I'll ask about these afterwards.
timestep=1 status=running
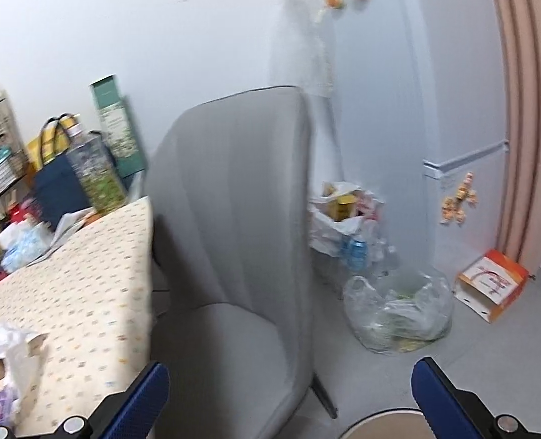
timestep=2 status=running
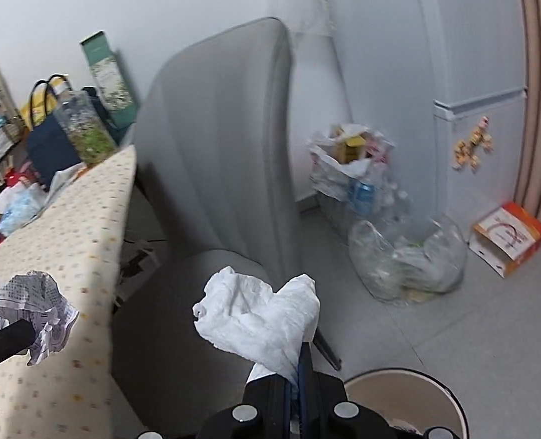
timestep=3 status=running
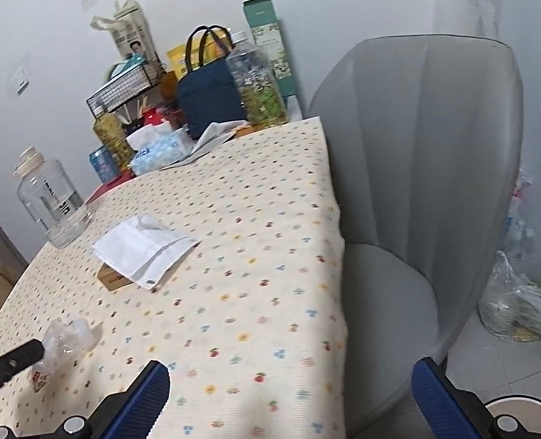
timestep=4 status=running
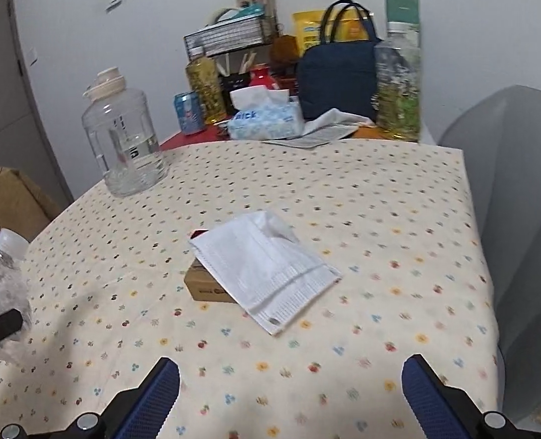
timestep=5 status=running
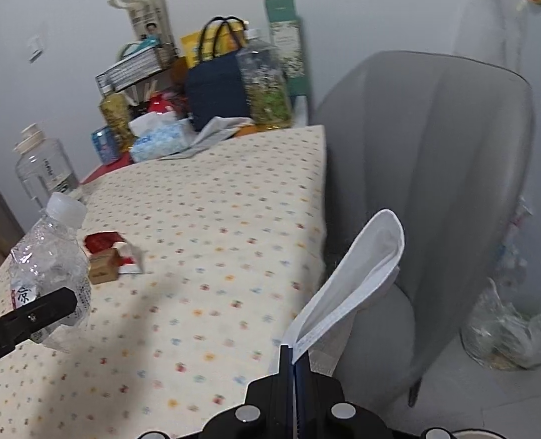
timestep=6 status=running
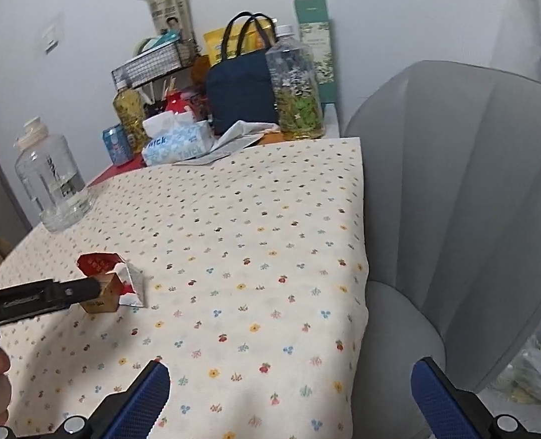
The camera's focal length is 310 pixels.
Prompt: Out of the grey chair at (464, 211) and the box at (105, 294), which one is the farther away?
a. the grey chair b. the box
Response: a.

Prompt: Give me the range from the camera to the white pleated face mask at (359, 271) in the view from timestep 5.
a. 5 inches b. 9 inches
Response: a.

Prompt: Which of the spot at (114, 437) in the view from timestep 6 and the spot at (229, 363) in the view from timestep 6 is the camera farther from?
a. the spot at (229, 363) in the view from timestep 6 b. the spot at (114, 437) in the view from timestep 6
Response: a.

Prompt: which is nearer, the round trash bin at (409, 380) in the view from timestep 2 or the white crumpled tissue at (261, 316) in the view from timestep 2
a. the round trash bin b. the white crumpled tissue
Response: b.

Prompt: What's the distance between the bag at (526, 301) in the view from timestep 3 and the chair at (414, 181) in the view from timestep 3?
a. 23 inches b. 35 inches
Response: a.

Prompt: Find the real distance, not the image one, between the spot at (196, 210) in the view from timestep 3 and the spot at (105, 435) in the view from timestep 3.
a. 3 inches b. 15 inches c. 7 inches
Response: b.

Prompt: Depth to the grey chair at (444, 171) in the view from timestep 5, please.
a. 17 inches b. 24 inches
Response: a.

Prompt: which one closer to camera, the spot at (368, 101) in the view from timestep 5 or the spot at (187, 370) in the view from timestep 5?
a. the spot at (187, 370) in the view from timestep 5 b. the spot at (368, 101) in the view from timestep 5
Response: a.

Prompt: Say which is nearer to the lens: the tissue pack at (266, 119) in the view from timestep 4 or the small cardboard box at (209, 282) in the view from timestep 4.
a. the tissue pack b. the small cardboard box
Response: b.

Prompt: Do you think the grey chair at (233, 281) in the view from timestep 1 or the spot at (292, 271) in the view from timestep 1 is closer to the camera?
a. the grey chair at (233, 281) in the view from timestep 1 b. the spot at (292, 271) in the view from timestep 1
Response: b.

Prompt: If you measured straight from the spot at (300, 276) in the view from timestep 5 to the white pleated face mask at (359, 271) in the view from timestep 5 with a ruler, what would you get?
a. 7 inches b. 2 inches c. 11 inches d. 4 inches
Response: a.

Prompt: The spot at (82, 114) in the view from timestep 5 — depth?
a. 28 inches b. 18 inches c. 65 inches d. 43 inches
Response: d.

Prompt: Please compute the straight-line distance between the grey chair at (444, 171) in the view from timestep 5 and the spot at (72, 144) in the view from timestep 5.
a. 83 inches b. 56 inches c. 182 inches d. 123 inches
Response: b.

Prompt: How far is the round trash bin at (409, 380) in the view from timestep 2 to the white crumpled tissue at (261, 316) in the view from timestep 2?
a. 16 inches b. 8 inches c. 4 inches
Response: a.

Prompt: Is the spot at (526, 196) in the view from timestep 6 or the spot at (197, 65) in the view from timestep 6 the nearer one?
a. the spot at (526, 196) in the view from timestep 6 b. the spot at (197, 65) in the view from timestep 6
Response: a.

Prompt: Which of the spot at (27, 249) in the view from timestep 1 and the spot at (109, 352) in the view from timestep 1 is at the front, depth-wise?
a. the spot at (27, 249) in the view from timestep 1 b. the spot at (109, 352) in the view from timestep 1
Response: b.

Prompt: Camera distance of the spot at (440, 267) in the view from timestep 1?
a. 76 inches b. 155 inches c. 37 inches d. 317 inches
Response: c.

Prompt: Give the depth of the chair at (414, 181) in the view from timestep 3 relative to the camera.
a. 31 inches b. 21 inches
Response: b.

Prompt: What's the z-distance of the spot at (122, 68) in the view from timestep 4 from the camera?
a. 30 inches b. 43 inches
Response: b.

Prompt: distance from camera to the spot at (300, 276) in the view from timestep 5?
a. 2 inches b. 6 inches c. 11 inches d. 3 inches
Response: c.

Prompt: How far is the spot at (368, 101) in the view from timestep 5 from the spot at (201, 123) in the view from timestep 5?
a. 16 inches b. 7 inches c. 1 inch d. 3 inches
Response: a.

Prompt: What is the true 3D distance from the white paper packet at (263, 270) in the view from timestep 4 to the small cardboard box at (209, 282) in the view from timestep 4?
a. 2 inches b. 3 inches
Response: a.

